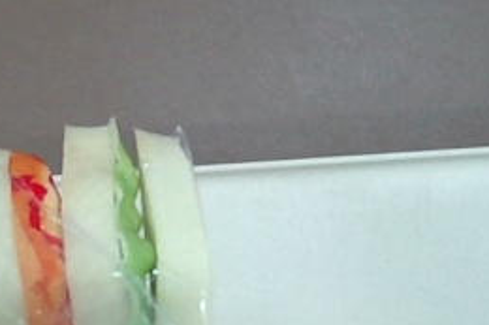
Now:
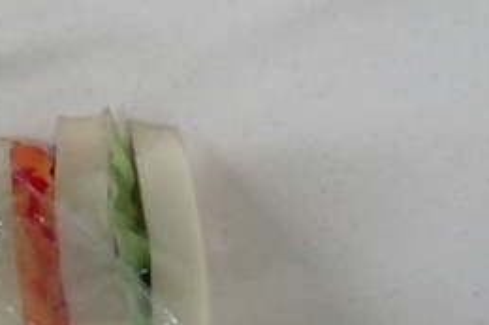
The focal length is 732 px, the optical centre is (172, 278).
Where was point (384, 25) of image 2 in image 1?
[305, 278]
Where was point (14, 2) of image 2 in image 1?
hidden
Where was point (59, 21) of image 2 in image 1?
hidden
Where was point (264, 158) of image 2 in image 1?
out of view
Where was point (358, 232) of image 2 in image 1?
out of view
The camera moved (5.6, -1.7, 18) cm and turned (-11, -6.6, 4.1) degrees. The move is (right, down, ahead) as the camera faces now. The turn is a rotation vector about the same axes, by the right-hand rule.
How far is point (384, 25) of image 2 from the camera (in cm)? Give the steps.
Match in image 1: (305, 278)
Lens distortion: small
Without the rotation = (305, 278) rotated by (11, 6.6, -4.1) degrees = (393, 120)
Disparity in y = 120 − 25 = 95 px
Pixels from centre = 120 − 278 = -158 px
Depth = (focal length × move down − pixels from centre × move ahead) / disparity = (732 × (-1.7) − (-158) × 18) / 95 = (-1244.4 − (-2844)) / 95 = 1599.6 / 95 = 16.8 cm
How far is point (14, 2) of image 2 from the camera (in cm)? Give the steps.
Match in image 1: hidden, so can't triangulate
Depth by eye ≈ 16.6 cm
